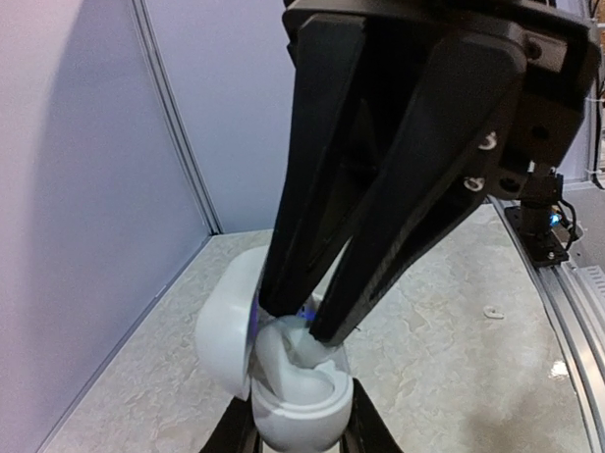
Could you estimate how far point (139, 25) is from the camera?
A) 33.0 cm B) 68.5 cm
B) 68.5 cm
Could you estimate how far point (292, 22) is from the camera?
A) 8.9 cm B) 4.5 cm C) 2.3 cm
A) 8.9 cm
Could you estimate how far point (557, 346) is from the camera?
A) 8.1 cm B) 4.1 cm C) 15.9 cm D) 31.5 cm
D) 31.5 cm
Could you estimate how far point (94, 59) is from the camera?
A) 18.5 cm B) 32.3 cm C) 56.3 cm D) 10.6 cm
C) 56.3 cm
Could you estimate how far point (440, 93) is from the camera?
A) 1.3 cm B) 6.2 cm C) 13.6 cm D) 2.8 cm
B) 6.2 cm
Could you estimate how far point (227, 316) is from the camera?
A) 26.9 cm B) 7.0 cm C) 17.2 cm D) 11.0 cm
B) 7.0 cm
